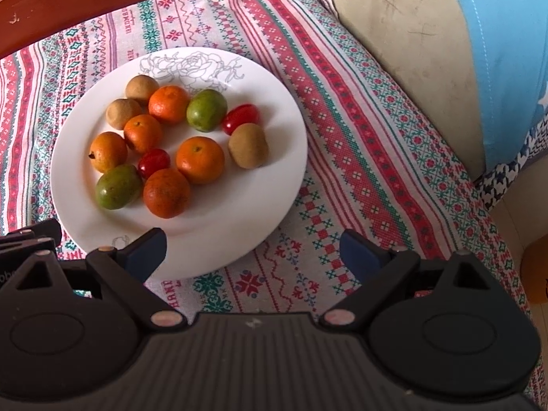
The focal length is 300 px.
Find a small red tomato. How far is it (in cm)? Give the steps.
Position in the image: (247, 114)
Opposite edges: (221, 125), (258, 110)
Size in the image = sqrt((258 - 221)**2 + (125 - 110)**2) = 40 px
True size ~ 3.0 cm
Distance = focal length * true size / size in the image = 300 * 3.0 / 40 = 22.5 cm
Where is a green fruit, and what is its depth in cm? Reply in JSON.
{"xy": [119, 187], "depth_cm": 18.1}
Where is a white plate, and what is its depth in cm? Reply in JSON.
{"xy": [231, 215], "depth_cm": 19.2}
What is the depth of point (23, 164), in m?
0.22
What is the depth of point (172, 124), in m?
0.22
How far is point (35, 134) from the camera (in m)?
0.23
